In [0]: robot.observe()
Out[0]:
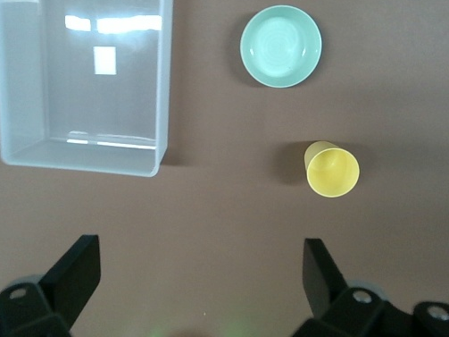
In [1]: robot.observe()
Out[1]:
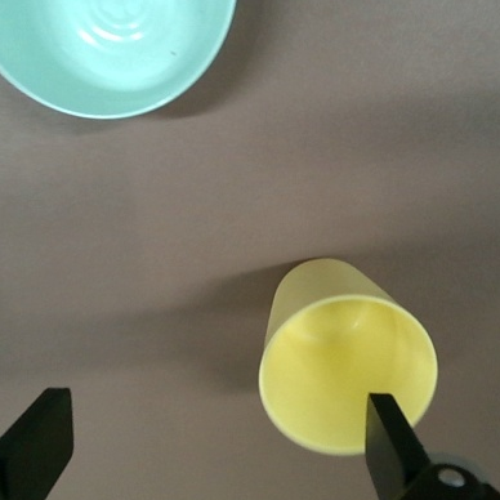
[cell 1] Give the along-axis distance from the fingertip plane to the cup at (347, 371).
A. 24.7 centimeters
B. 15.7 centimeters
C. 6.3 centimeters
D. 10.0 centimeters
D
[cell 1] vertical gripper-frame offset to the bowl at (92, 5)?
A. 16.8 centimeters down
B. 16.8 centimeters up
B
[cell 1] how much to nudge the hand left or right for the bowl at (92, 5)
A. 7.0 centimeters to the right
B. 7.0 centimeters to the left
B
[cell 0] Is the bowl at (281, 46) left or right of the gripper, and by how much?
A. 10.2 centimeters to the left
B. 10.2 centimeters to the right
B
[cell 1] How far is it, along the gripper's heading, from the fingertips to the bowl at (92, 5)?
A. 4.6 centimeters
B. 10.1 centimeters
B
